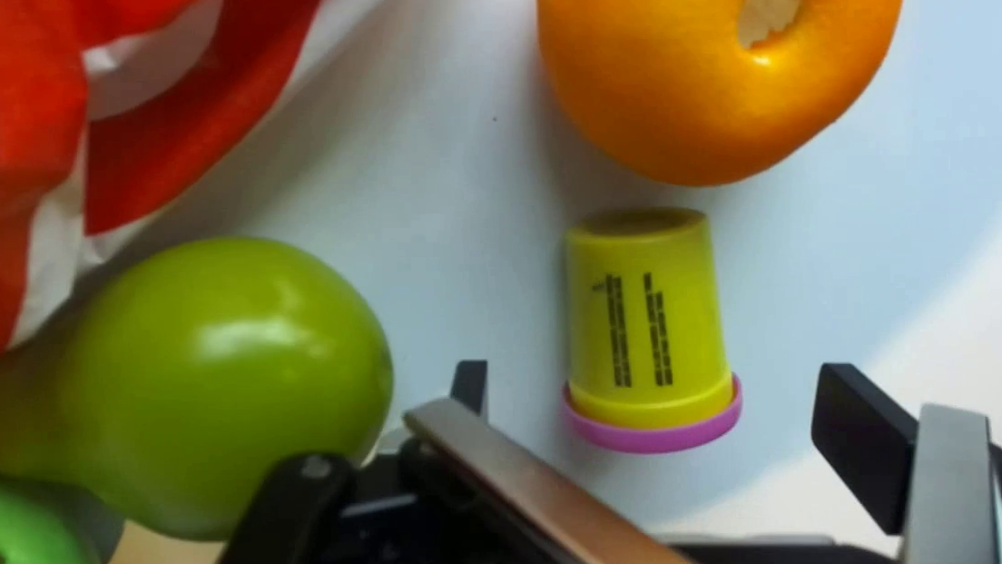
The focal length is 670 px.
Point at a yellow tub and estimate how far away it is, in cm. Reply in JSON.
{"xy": [645, 321], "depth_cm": 17.1}
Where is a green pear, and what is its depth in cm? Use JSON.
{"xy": [228, 376], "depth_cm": 13.2}
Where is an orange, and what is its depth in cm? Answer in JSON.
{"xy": [709, 76], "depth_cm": 12.4}
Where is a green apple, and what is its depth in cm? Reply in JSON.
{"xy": [11, 558], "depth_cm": 14.9}
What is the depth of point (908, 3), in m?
0.188
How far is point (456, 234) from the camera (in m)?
0.185
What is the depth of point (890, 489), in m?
0.134
